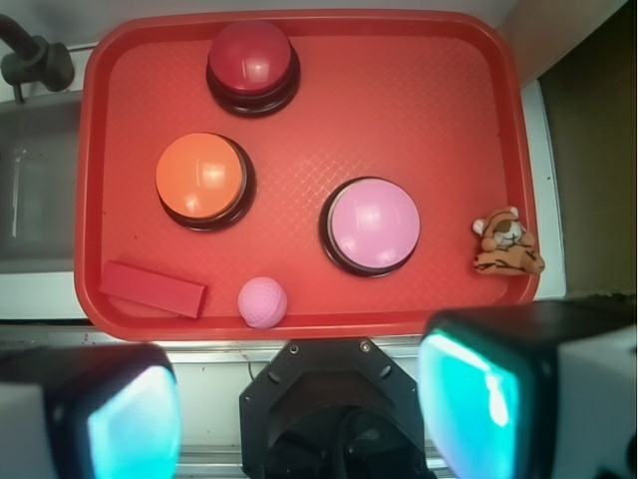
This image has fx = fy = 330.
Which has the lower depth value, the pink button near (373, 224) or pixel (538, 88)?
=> Going with the pink button near (373, 224).
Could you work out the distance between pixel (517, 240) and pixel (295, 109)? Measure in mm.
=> approx 224 millimeters
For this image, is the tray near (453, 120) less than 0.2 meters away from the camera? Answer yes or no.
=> No.
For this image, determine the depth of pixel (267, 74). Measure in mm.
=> About 273 millimeters from the camera.
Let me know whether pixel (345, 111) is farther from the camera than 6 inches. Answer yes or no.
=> Yes.
